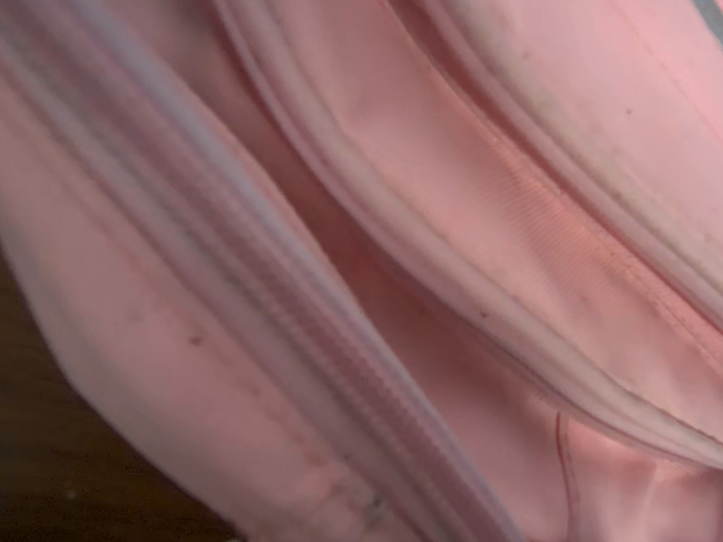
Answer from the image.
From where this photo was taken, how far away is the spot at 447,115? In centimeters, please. 7
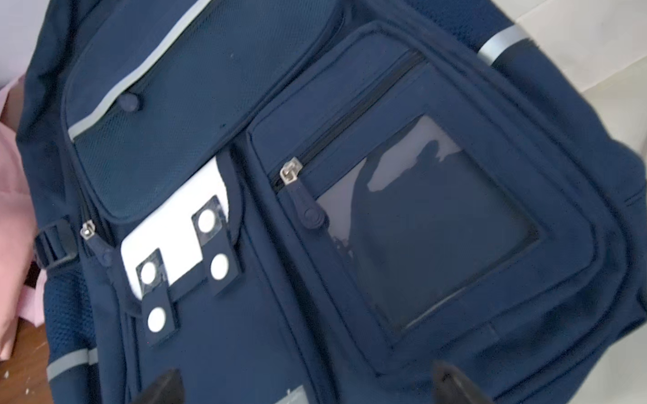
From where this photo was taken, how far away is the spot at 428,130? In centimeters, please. 18
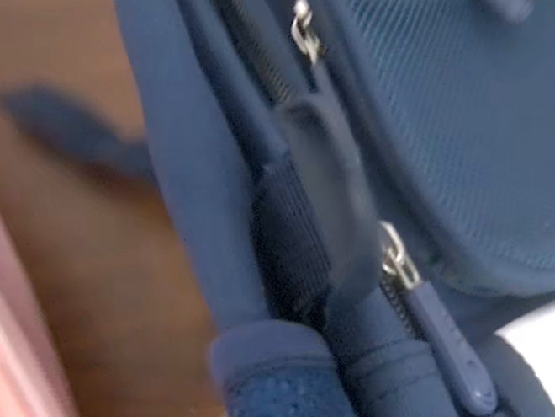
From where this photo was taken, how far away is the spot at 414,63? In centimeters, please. 14
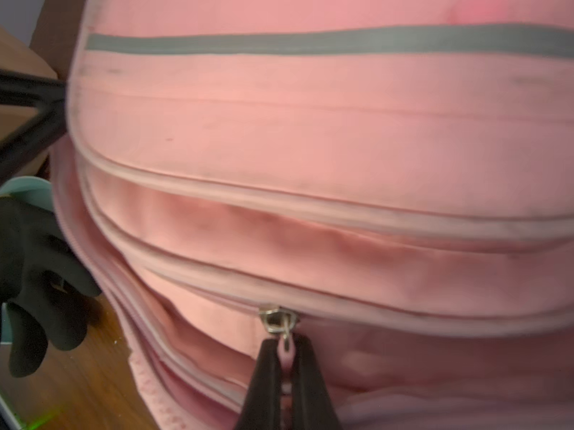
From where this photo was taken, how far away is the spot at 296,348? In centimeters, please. 9
